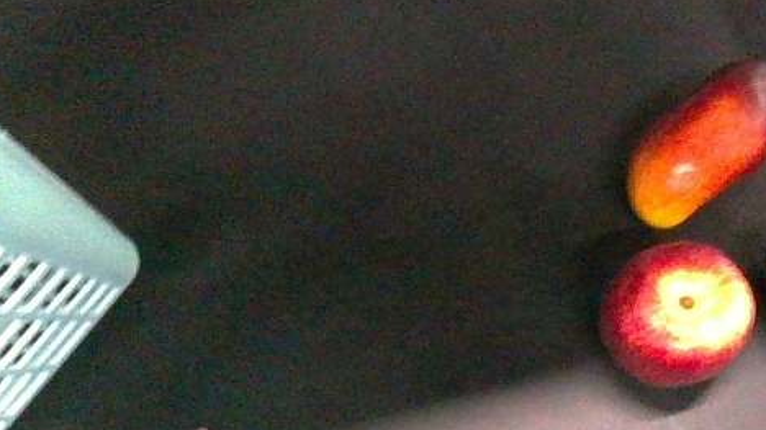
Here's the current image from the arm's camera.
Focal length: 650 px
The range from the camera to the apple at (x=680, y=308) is 33.3 cm.
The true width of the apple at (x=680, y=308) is 8.0 cm.
